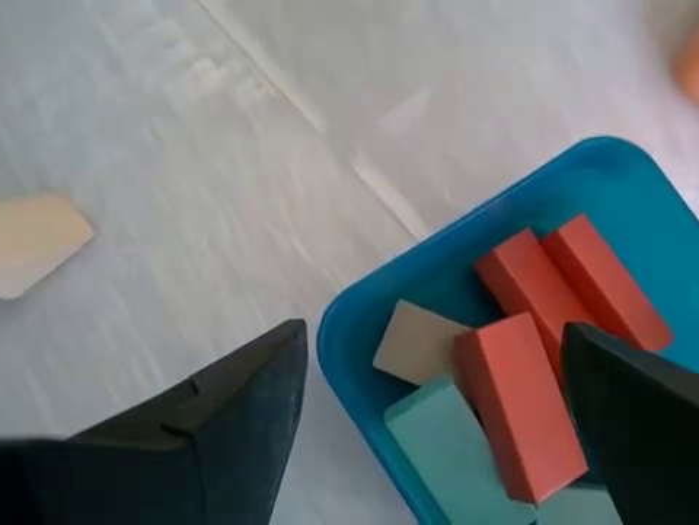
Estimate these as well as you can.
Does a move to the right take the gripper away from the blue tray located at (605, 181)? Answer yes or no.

no

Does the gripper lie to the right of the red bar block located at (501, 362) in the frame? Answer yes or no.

no

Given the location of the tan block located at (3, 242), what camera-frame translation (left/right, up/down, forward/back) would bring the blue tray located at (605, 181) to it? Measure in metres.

0.230m to the left, then 0.022m down, then 0.011m forward

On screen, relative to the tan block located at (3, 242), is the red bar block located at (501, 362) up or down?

down

